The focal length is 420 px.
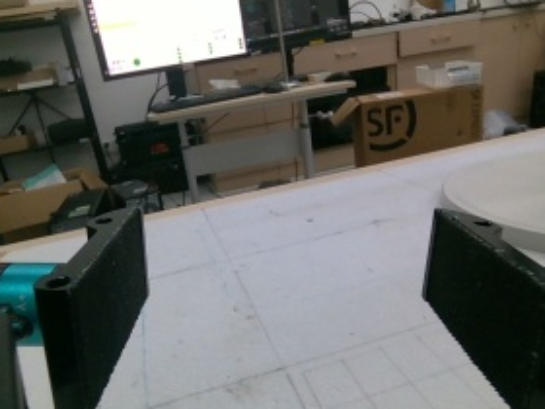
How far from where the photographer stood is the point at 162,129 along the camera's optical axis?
2644 millimetres

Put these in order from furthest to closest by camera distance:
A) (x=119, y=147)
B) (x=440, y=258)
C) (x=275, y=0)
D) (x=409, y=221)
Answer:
(x=119, y=147), (x=275, y=0), (x=409, y=221), (x=440, y=258)

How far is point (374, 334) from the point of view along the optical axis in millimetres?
229

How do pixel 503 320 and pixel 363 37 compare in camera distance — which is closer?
pixel 503 320

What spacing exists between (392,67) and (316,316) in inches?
109.07

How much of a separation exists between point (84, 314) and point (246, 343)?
6.84 inches

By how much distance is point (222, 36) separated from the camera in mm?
1722

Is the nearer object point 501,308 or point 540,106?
point 501,308

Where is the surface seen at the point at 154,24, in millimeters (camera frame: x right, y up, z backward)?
(-453, 689, -1603)

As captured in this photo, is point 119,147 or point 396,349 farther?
point 119,147

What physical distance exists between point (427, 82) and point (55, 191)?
188.2cm

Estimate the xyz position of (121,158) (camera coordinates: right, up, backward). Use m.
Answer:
(-0.975, 0.295, -2.673)

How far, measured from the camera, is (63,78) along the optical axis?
2.625m

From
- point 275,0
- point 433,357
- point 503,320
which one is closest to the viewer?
point 503,320

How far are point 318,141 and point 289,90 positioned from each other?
3.603 feet

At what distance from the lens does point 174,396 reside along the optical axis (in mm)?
200

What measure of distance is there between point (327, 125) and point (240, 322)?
8.171 feet

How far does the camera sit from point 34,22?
8.307 ft

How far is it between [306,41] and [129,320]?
1954mm

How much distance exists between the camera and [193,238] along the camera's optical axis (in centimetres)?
38.4

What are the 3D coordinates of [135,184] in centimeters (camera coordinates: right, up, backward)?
(-62.4, 9.2, -188.4)

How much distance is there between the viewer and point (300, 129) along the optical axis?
2.021 metres

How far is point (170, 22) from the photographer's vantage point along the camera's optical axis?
63.83 inches
